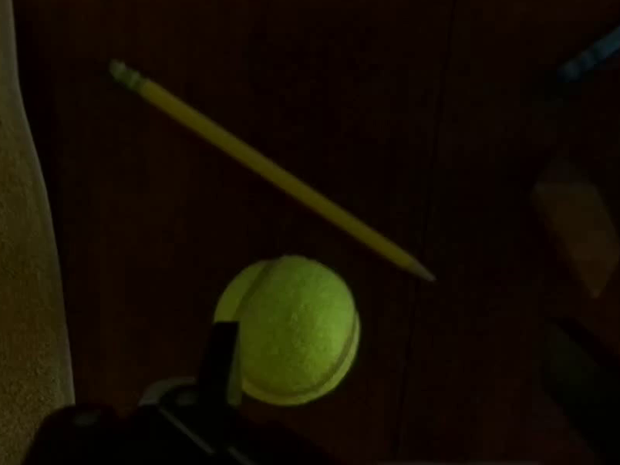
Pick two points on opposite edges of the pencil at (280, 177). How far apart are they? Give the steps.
True size ≈ 17.9 cm
Endpoints: (109, 64), (435, 280)
Size in pixels = √((435 - 109)² + (280 - 64)²) = 391 px
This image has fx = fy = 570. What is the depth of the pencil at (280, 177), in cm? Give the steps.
Depth = focal length · true size / size in pixels = 570 · 17.9 / 391 = 26.1 cm
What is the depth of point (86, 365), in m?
0.298
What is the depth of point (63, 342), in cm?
28.6
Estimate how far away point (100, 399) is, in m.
0.305
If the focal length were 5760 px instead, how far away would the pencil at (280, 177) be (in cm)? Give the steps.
Depth = focal length · true size / size in pixels = 5760 · 17.9 / 391 = 263.7 cm
